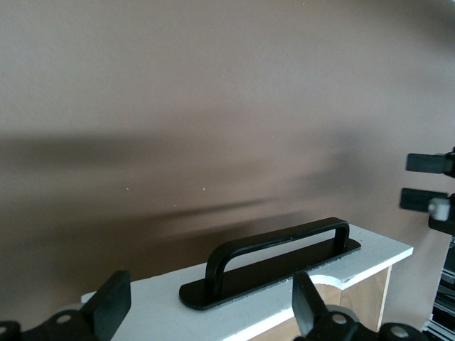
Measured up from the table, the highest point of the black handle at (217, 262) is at 135 millimeters.
